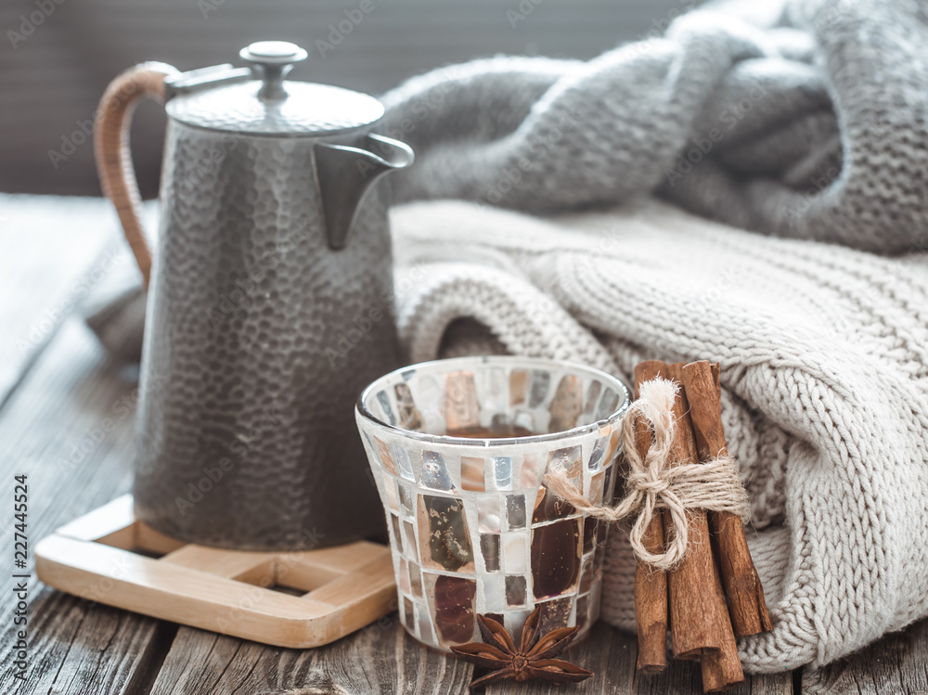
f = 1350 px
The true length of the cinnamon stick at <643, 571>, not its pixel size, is 4.0 in.
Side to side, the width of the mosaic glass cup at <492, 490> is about 3.7 in.
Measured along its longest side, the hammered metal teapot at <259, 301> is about 7.3 in.
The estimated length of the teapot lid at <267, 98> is 3.1 in.
